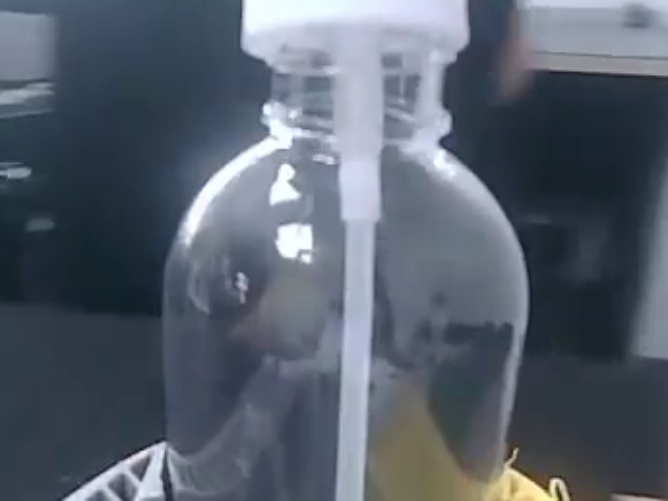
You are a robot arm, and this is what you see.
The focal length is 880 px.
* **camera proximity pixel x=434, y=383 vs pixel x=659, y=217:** pixel x=434, y=383
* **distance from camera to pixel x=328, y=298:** 9 centimeters
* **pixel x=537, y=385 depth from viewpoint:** 47 centimeters
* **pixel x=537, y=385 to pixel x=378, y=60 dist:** 40 centimeters
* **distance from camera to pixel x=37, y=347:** 46 centimeters
